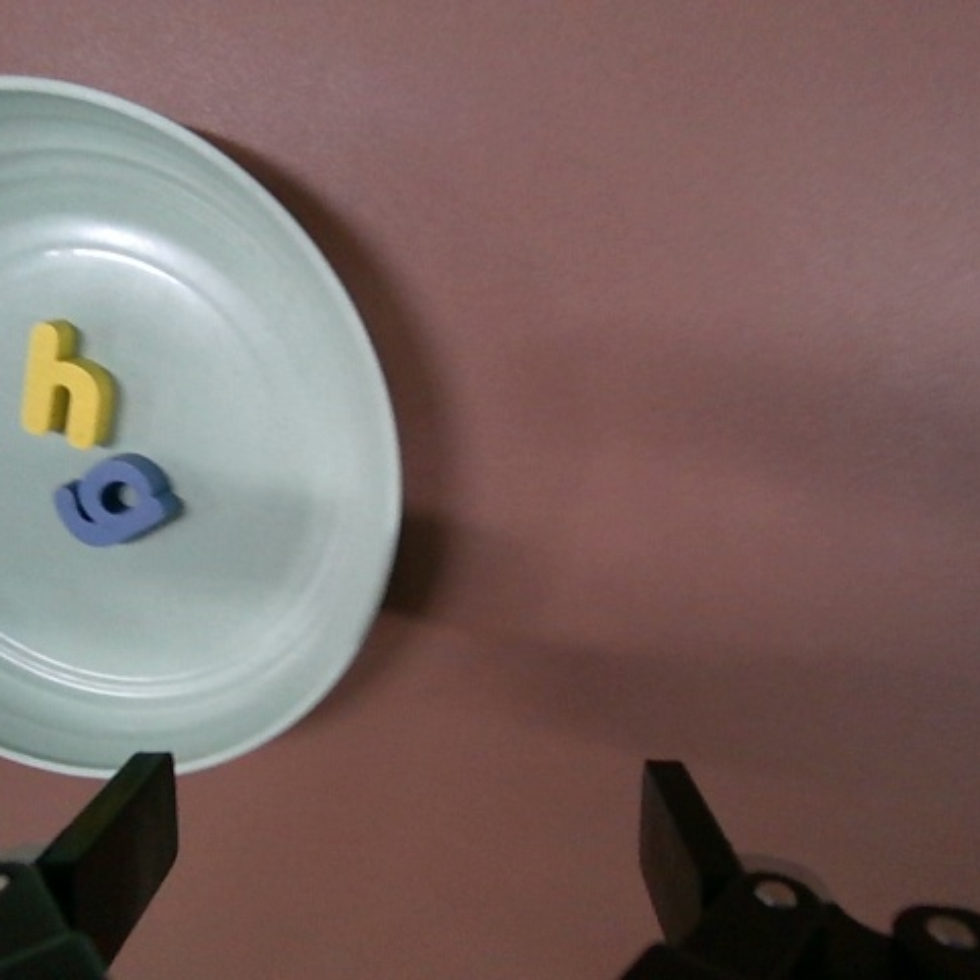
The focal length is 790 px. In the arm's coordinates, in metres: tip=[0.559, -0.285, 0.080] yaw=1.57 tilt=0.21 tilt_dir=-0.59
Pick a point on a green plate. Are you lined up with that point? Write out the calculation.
Green plate: pixel (292, 635)
Going straight down, the gripper lands at: (458, 626)
Error right in the image ~ -0.050 m
Error up in the image ~ 0.000 m
Image right, in the arm's axes = (cos(yaw), sin(yaw)) = (cos(1.57), sin(1.57)) = (0.001, 1.000)
Image up, in the arm's axes = (-sin(yaw), cos(yaw)) = (-1.000, 0.001)
Move = error right * image right + error up * image up = -0.050 * (0.001, 1.000) + 0.000 * (-1.000, 0.001) = (0.000, -0.050) m
Target = tip + move = (0.559, -0.285) + (0.000, -0.050) = (0.559, -0.335) m
Length of the move = sqrt(0.000**2 + (-0.050)**2) = 0.050 m
Lined up (within 0.02 m)? 0.050 >= 0.02, so no
